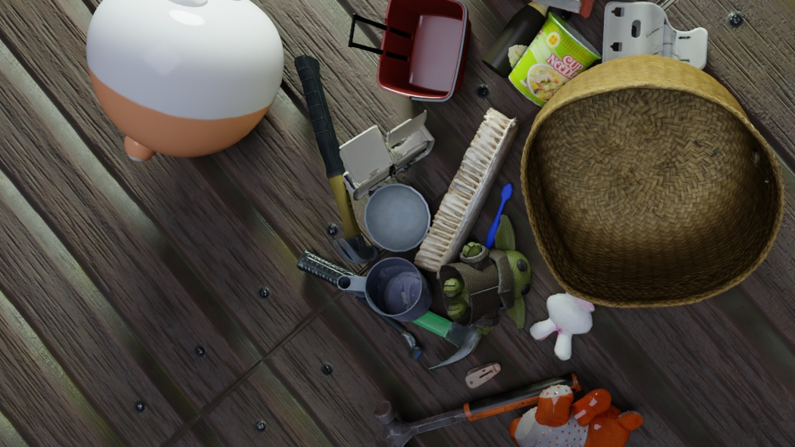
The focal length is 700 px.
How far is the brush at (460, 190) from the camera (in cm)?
103.6
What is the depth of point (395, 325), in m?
1.107
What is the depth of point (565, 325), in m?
1.028
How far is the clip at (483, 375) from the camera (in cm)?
108.2
